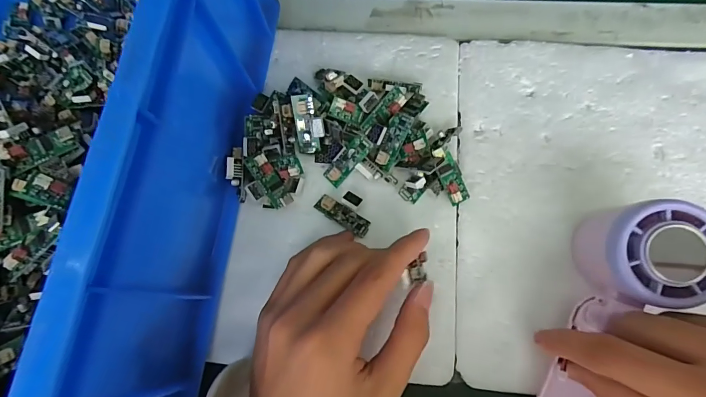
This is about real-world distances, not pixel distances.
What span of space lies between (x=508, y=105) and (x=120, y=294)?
0.270m

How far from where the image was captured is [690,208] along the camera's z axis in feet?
0.648

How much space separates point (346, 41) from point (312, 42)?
27 mm

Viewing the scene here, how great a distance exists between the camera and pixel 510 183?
26.7 cm

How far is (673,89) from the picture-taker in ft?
0.935

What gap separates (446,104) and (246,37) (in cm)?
14.9

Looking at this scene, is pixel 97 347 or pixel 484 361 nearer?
pixel 97 347

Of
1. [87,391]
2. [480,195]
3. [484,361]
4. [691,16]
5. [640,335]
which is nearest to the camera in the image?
[87,391]

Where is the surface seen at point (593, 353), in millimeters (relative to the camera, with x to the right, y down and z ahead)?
(119, 76, 190)

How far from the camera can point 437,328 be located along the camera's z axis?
0.799ft

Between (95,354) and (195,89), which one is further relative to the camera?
(195,89)

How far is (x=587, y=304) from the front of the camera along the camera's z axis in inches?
8.71

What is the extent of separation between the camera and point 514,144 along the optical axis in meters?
0.276

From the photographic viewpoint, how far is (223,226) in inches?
10.08

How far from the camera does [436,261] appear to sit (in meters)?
0.256

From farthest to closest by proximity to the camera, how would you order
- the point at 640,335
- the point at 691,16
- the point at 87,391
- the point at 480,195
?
the point at 691,16 → the point at 480,195 → the point at 640,335 → the point at 87,391

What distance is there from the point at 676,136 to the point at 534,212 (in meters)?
0.120

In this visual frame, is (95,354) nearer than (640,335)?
Yes

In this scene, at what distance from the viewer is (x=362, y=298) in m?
0.192

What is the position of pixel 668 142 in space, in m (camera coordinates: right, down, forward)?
(0.223, -0.040, 0.271)

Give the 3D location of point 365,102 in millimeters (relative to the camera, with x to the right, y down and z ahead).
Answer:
(9, -65, 261)

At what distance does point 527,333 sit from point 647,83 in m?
0.207

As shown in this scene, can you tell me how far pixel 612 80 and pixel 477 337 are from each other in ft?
0.703
